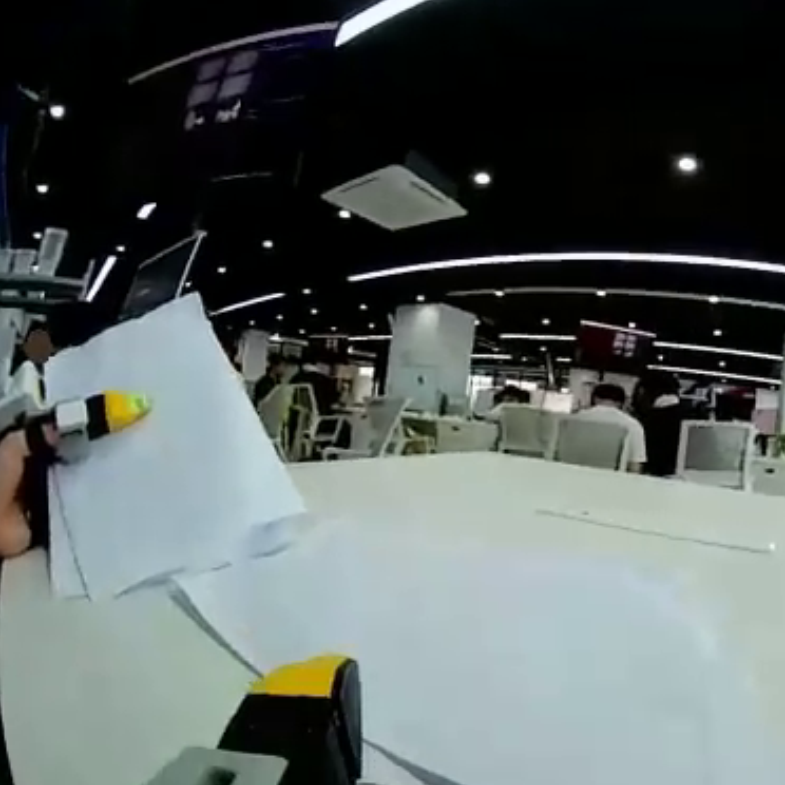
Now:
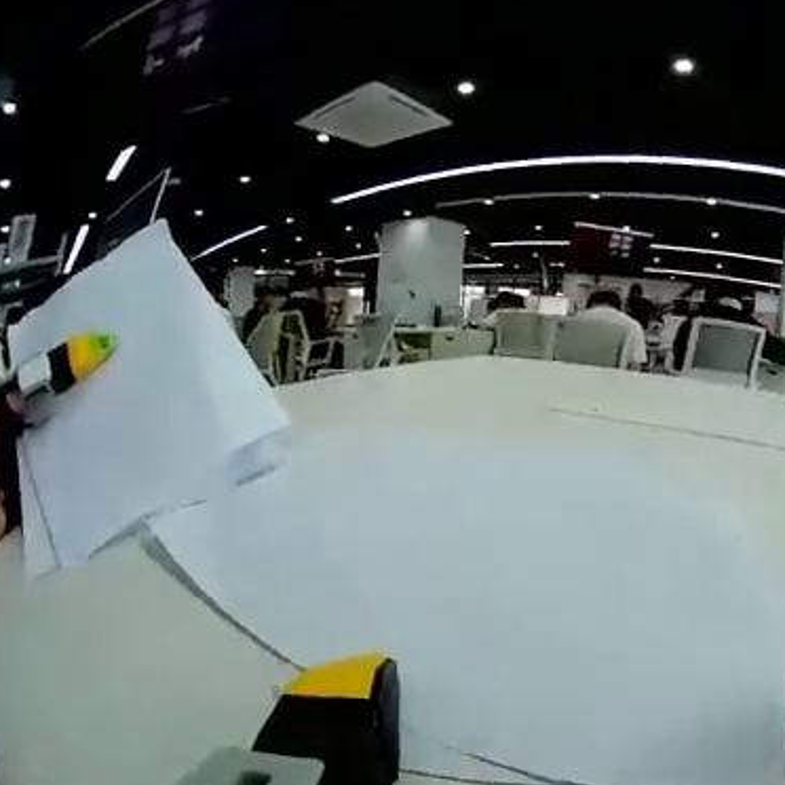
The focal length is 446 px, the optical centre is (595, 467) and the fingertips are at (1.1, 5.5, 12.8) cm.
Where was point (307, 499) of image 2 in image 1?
[326, 580]
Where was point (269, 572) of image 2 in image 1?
[293, 639]
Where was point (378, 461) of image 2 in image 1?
[391, 552]
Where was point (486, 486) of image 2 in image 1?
[489, 584]
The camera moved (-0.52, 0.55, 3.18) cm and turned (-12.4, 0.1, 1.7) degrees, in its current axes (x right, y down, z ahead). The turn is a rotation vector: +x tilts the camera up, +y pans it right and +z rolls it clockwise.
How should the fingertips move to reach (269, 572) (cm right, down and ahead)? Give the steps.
Same point in image 1: (293, 639)
Lens distortion: noticeable, but triangulation still works here
With the camera's turn undone = (293, 639) rotated by (12.4, -0.1, -1.7) degrees = (313, 543)
Disparity in x = 313 - 269 = 44 px
Pixels from centre = 313 - 595 = -282 px
Depth = (focal length · move right - pixels from centre · move ahead) / disparity = (446 · (-0.52) - (-282) · 3.18) / 44 = (-231.92 - (-896.76)) / 44 = 664.84 / 44 = 15.1 cm
Right of the camera ≈ -14.1 cm
Down from the camera ≈ 4.6 cm
Offset = (right, down, depth) - fingertips = (-14.1, 4.6, 15.1) - (1.1, 5.5, 12.8) = (-15.2, -0.9, 2.3) cm
Between the fingers? no
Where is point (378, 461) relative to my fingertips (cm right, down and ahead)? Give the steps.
Same point in image 1: (391, 552)
Lens distortion: too large to triangulate
Depth ≈ 29.9 cm
Right of the camera ≈ -15.9 cm
Down from the camera ≈ -0.5 cm
Offset = (right, down, depth) - fingertips = (-15.9, -0.5, 29.9) - (1.1, 5.5, 12.8) = (-17.0, -6.0, 17.1) cm
Between the fingers? no
